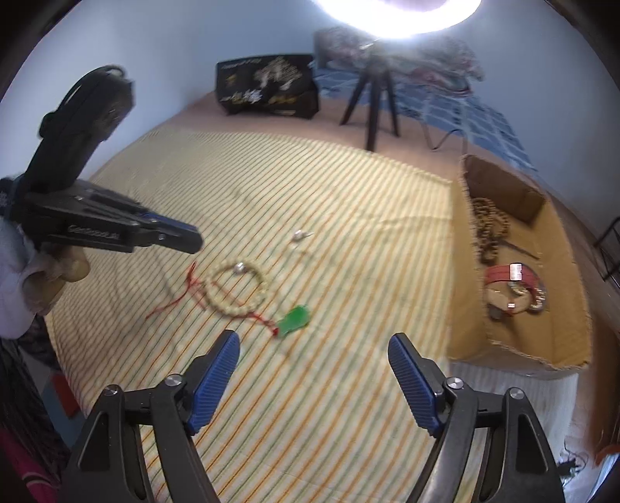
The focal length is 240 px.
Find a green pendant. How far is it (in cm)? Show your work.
Position in the image: (298, 317)
Edges: (277, 327), (309, 311)
Span in pixels = sqrt((309 - 277)**2 + (327 - 311)**2) = 36 px
Physical span ~ 2.9 cm
Depth = focal length * physical span / span in pixels = 240 * 2.9 / 36 = 19.3 cm
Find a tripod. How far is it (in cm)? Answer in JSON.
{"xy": [375, 72], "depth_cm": 26.8}
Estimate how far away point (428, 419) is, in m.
0.062
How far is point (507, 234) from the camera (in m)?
0.236
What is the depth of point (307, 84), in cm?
35.8
